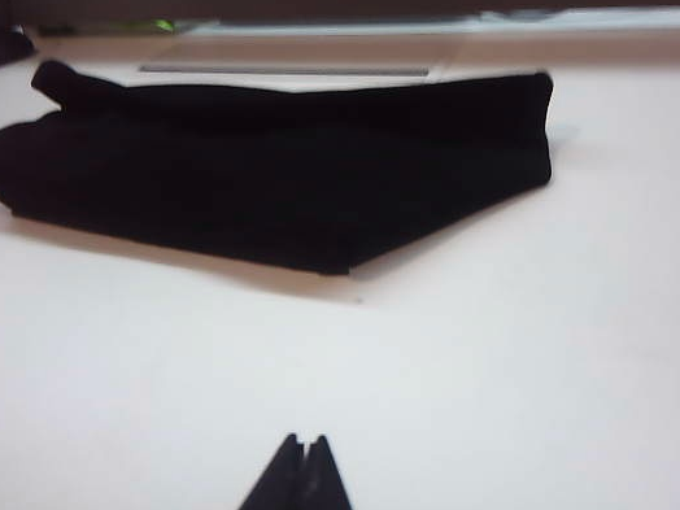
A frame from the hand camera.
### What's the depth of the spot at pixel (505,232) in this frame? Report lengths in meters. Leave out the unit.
0.361

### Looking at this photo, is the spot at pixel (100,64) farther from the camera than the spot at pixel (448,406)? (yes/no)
yes

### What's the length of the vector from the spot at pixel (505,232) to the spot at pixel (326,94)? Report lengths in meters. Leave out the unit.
0.179

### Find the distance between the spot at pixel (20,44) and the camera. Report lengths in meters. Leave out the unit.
0.886

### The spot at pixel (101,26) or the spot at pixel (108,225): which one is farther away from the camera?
spot at pixel (101,26)

